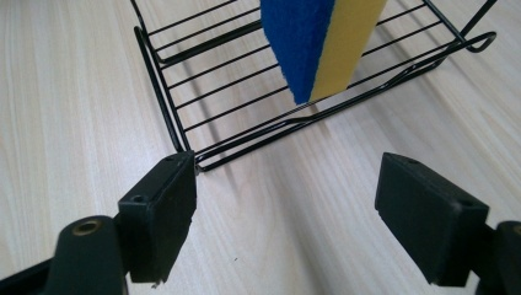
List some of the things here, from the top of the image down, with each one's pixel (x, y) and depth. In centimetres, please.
blue and yellow sponge: [317, 46], 11.8 cm
black wire rack: [223, 95], 21.6 cm

